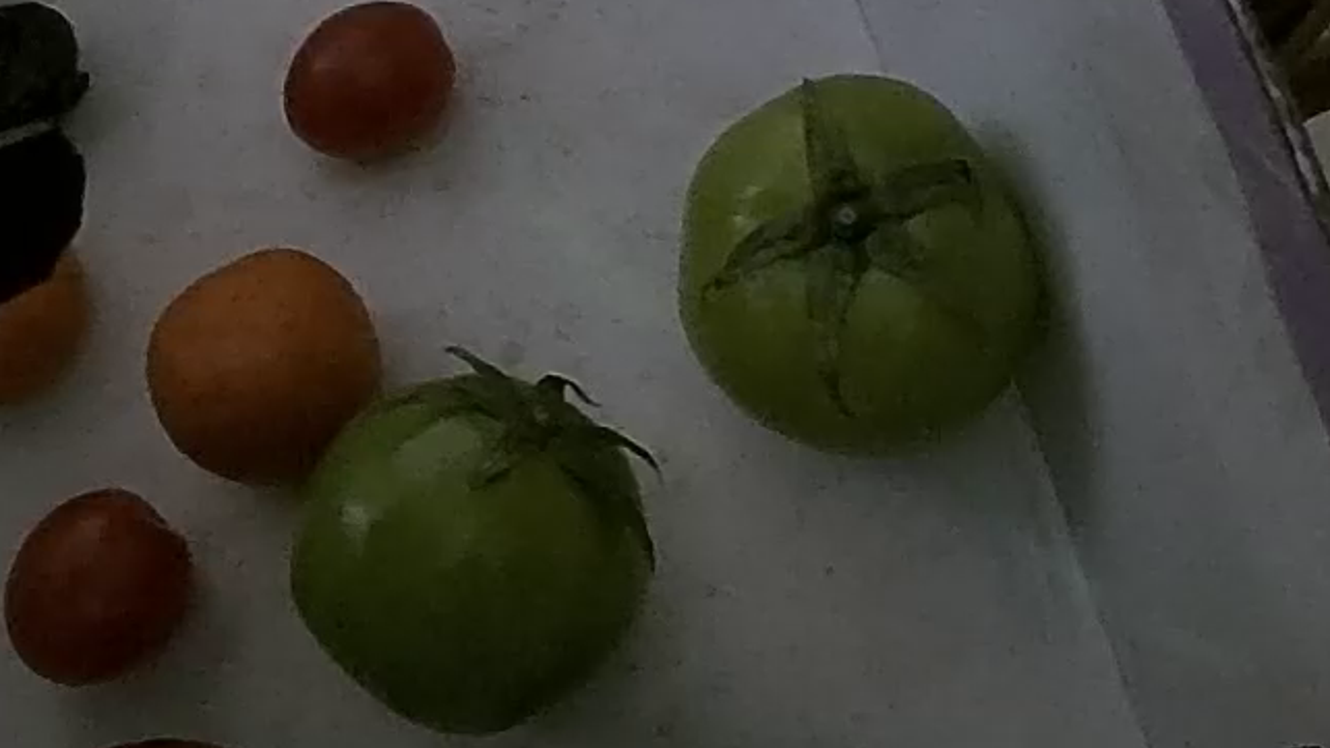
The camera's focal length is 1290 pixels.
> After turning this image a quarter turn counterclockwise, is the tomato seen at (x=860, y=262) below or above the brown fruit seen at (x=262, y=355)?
Above
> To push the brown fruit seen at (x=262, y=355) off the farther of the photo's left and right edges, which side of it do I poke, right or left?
Left
